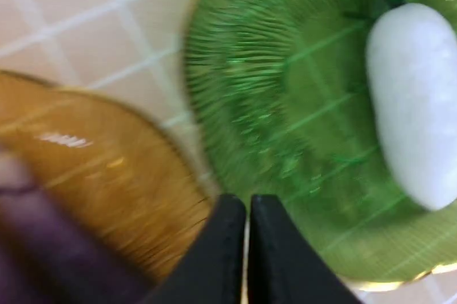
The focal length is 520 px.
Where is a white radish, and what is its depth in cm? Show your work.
Position in the image: (421, 102)
Edge pixels: (405, 5), (441, 208)
Span in the image = sqrt((441 - 405)^2 + (208 - 5)^2) = 206 px
Physical span: about 11.8 cm
Depth = focal length * physical span / span in the image = 520 * 11.8 / 206 = 29.8 cm
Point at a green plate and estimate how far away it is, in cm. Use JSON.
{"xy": [258, 80], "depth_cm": 30.2}
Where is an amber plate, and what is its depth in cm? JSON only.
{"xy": [98, 144], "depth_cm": 26.4}
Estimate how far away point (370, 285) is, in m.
0.301
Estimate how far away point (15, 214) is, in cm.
25.2
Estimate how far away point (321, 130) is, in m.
0.316
